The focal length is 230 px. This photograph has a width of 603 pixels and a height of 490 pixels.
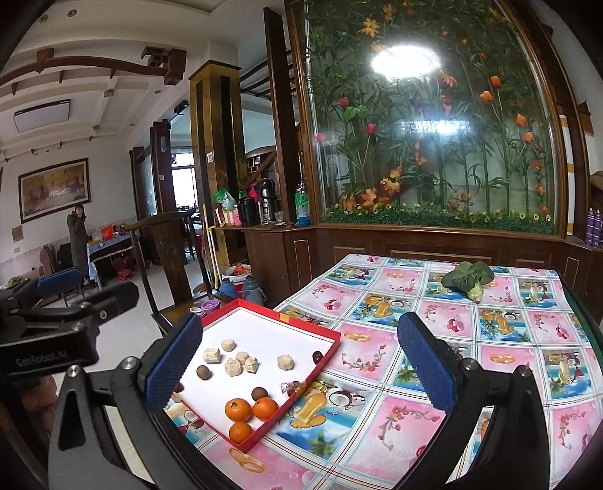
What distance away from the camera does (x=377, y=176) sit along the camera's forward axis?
139.9 centimetres

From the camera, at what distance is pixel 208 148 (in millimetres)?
2030

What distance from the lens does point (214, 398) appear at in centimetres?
27.2

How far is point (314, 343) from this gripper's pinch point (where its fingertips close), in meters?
0.303

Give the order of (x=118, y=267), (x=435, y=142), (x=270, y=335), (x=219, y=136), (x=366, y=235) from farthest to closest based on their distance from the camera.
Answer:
(x=118, y=267) > (x=219, y=136) > (x=366, y=235) > (x=435, y=142) > (x=270, y=335)

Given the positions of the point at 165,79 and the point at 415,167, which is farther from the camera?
the point at 165,79

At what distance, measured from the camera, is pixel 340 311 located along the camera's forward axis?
50.4 centimetres

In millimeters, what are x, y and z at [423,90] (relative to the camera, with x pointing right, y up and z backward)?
(770, 981, -1042)

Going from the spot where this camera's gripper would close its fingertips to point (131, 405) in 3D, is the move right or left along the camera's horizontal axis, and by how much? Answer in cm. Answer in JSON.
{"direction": "left", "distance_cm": 5.2}

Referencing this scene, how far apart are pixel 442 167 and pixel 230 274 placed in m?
1.880

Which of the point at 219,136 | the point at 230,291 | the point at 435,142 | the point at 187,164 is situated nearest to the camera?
the point at 435,142

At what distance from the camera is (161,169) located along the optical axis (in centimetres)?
313.5

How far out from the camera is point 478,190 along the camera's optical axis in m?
1.068

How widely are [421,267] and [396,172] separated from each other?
2.951 ft

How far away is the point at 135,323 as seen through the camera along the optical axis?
180.8cm

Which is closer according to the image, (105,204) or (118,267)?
(118,267)

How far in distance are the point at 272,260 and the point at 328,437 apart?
1.605 metres

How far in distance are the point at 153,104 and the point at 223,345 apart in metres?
4.180

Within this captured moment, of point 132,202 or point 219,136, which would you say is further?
point 132,202

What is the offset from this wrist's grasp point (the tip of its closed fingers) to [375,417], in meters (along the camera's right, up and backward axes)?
(0.097, -0.183, -0.101)

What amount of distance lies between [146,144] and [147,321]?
3.351 metres

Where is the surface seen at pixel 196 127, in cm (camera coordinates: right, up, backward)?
(-109.8, 128.9, -206.1)

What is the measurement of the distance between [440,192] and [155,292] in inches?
120.98

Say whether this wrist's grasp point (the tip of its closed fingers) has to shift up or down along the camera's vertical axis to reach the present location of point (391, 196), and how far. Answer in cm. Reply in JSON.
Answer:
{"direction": "up", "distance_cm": 36.5}

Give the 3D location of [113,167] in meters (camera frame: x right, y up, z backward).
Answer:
(-3.753, 1.642, -3.352)

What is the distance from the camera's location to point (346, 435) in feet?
0.693

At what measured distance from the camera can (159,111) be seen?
2.702 m
